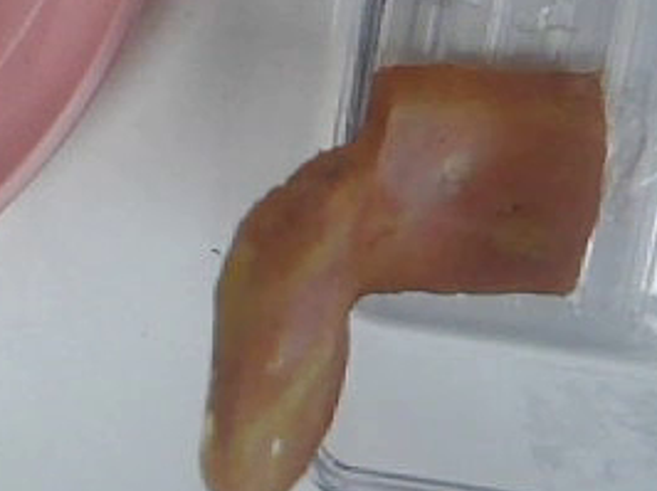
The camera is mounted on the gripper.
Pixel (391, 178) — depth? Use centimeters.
21.7 cm
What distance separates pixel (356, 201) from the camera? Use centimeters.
15.1 cm
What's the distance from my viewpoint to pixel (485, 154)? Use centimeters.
21.7 cm
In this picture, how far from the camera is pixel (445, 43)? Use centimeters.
21.8 cm
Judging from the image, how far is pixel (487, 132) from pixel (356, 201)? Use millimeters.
71 mm
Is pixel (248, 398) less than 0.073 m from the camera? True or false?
false
